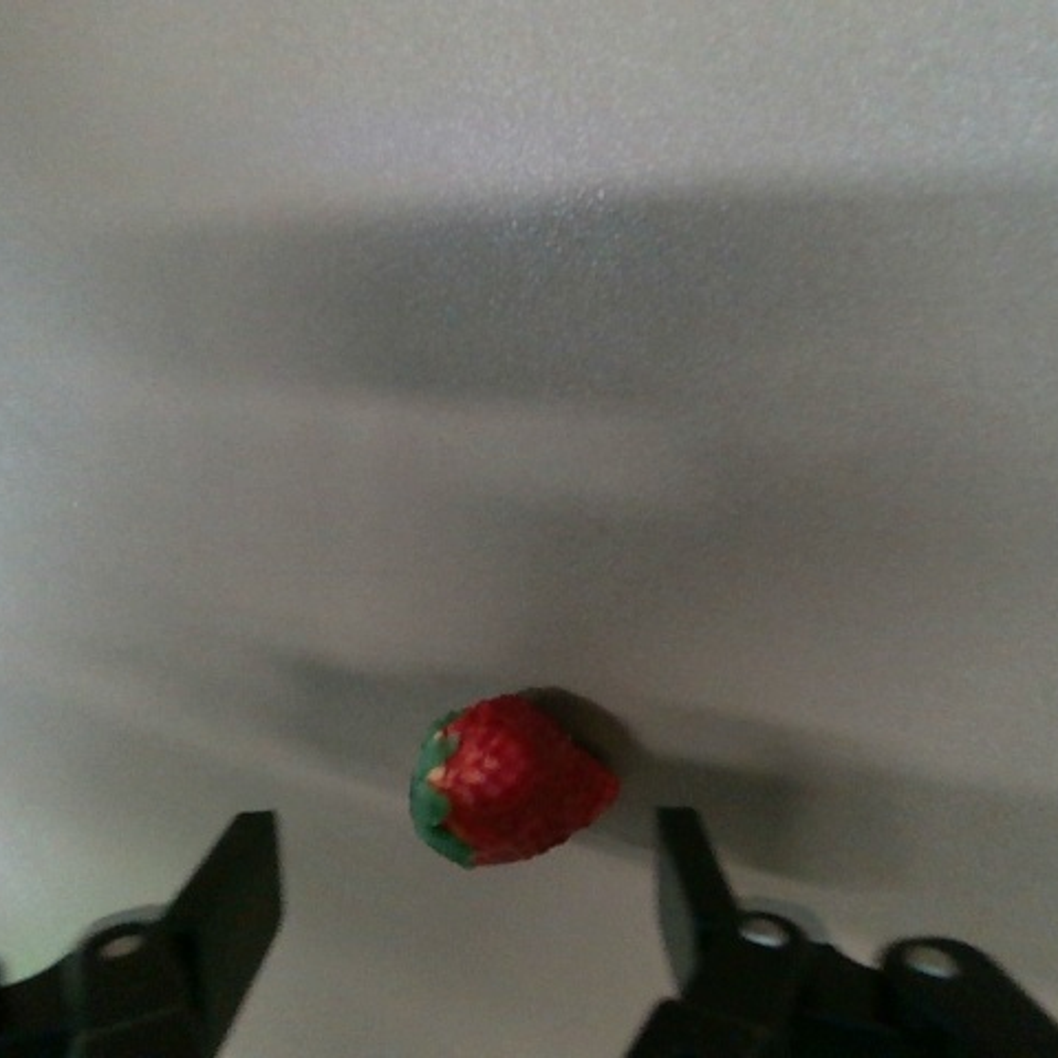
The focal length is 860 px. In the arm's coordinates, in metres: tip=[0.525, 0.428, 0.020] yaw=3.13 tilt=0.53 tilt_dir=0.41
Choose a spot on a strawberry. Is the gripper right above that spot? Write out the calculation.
Strawberry: pixel (505, 779)
Going straight down, the gripper lands at: (467, 842)
Gap right in the picture ≈ 0.013 m
Gap up in the picture ≈ 0.022 m
Picture right, in the arm's axes = (cos(yaw), sin(yaw)) = (cos(3.13), sin(3.13)) = (-1.000, 0.012)
Picture up, in the arm's axes = (-sin(yaw), cos(yaw)) = (-0.012, -1.000)
Move = gap right × picture right + gap up × picture up = 0.013 × (-1.000, 0.012) + 0.022 × (-0.012, -1.000) = (-0.013, -0.022) m
Target = tip + move = (0.525, 0.428) + (-0.013, -0.022) = (0.512, 0.406) m
Distance to move = √((-0.013)² + (-0.022)²) = 0.026 m
Lined up (within 0.02 m)? 0.026 ≥ 0.02, so no
